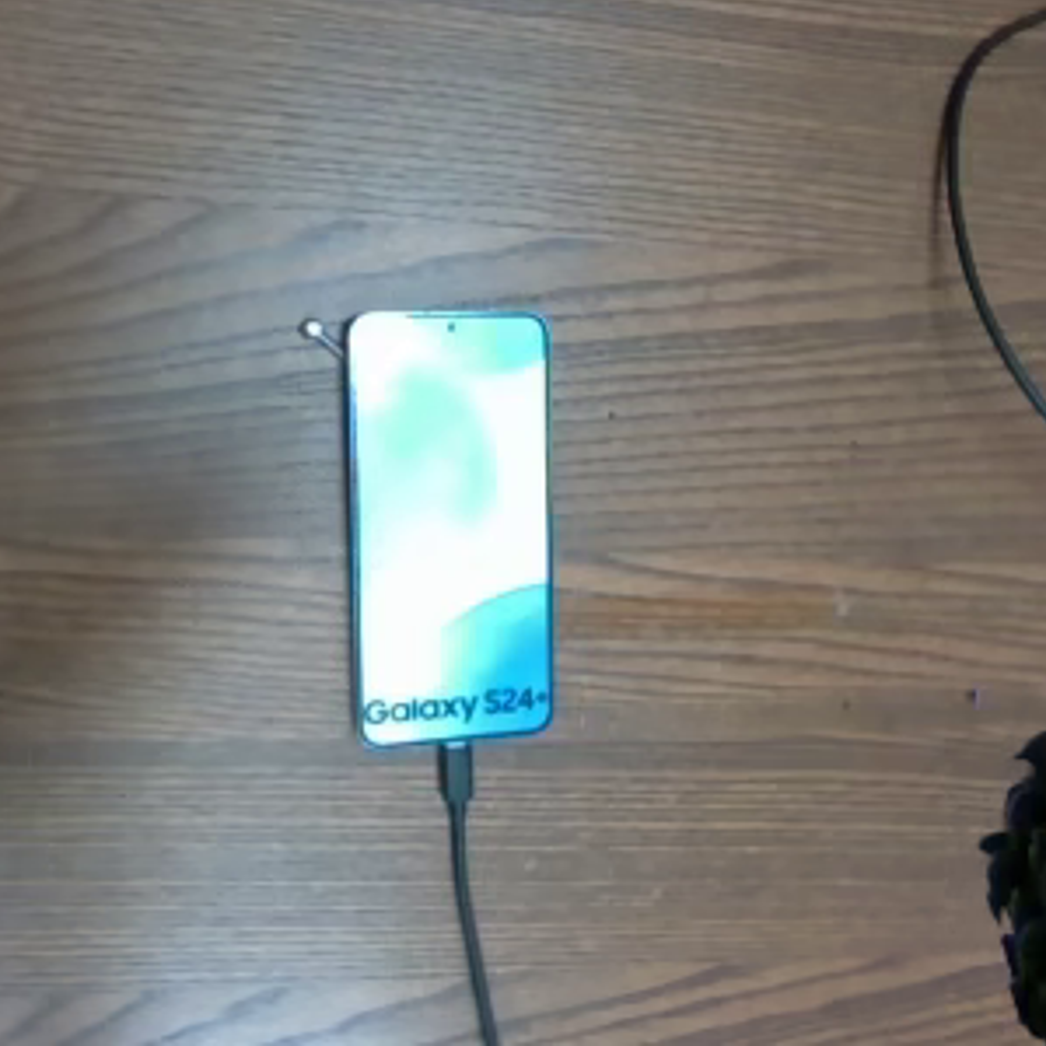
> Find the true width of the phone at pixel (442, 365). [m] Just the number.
0.075
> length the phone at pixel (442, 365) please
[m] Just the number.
0.156
